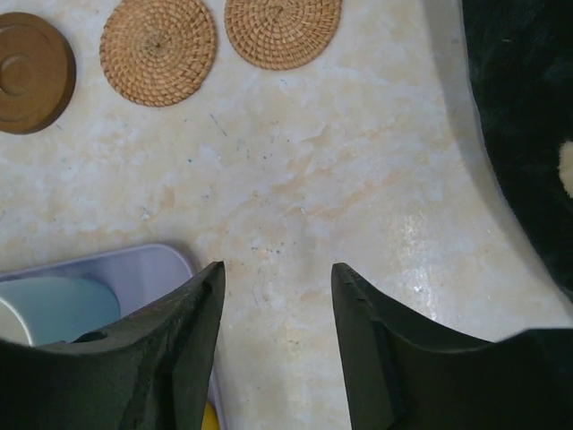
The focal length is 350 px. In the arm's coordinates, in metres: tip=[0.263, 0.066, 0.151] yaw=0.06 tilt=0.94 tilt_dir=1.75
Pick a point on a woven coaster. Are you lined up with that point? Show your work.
Woven coaster: at (277, 35)
Going straight down, the gripper lands at: (306, 253)
Gap right in the image ~ -0.023 m
Gap up in the image ~ 0.180 m
Image right, in the arm's axes = (cos(yaw), sin(yaw)) = (cos(0.06), sin(0.06)) = (0.998, 0.060)
Image up, in the arm's axes = (-sin(yaw), cos(yaw)) = (-0.060, 0.998)
Move = gap right * image right + gap up * image up = -0.023 * (0.998, 0.060) + 0.180 * (-0.060, 0.998) = (-0.034, 0.178) m
Target = tip + move = (0.263, 0.066) + (-0.034, 0.178) = (0.229, 0.244) m
Length of the move = sqrt((-0.034)**2 + 0.178**2) = 0.181 m
Lined up (within 0.02 m)? 0.181 >= 0.02, so no
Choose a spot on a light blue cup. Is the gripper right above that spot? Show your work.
Light blue cup: at (56, 309)
Going straight down, the gripper lands at: (306, 253)
Gap right in the image ~ -0.161 m
Gap up in the image ~ -0.037 m
Image right, in the arm's axes = (cos(yaw), sin(yaw)) = (cos(0.06), sin(0.06)) = (0.998, 0.060)
Image up, in the arm's axes = (-sin(yaw), cos(yaw)) = (-0.060, 0.998)
Move = gap right * image right + gap up * image up = -0.161 * (0.998, 0.060) + (-0.037) * (-0.060, 0.998) = (-0.158, -0.047) m
Target = tip + move = (0.263, 0.066) + (-0.158, -0.047) = (0.105, 0.019) m
Length of the move = sqrt((-0.158)**2 + (-0.047)**2) = 0.165 m
Lined up (within 0.02 m)? 0.165 >= 0.02, so no
